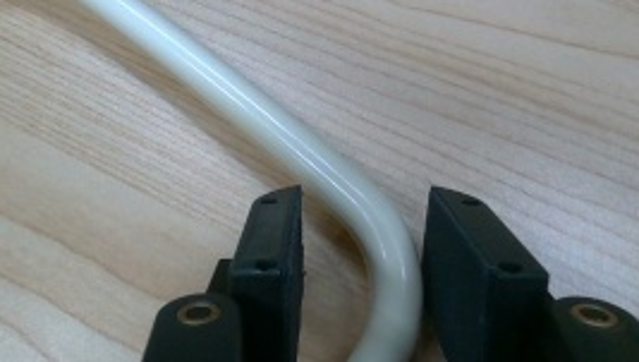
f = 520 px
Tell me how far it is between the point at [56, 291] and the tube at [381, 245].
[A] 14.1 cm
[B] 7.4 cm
B
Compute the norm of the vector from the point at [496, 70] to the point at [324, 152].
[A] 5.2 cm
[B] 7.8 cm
A
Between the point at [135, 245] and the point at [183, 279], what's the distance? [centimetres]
1.4 cm.
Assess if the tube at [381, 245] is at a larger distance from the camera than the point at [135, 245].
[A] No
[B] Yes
A
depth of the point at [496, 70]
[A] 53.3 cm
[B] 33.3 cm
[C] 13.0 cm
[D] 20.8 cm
C
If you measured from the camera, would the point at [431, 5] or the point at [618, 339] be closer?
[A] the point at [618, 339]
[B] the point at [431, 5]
A
